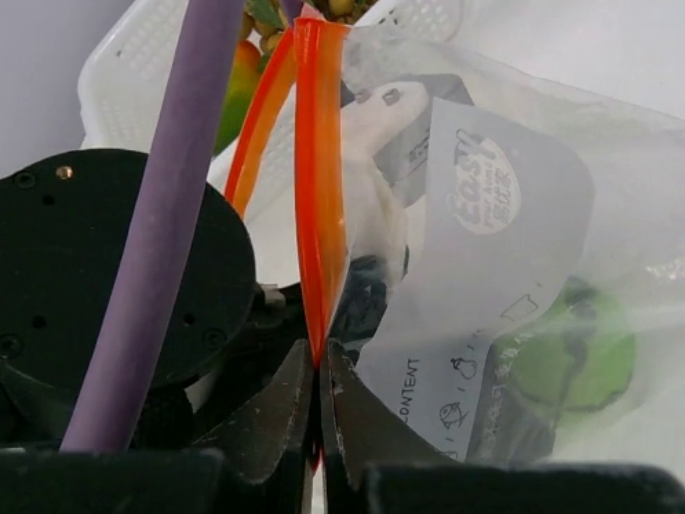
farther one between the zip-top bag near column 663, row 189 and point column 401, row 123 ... zip-top bag near column 663, row 189
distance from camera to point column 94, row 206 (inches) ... 4.1
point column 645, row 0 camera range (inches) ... 15.2
